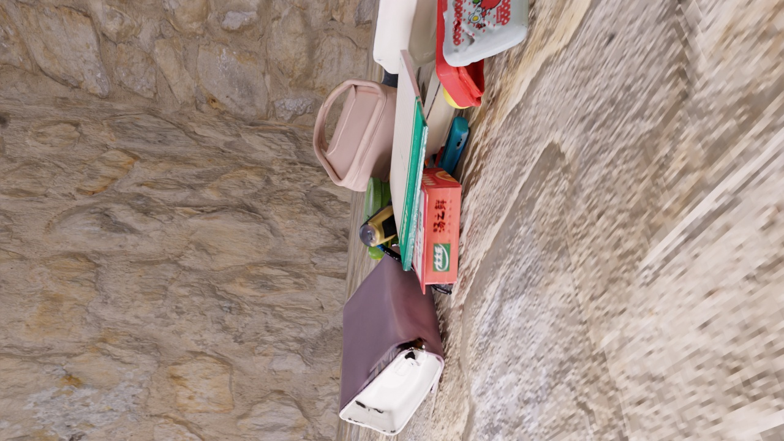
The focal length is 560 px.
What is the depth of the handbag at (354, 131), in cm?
103.7
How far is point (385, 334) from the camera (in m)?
0.672
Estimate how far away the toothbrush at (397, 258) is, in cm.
71.1
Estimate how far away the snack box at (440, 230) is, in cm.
63.9
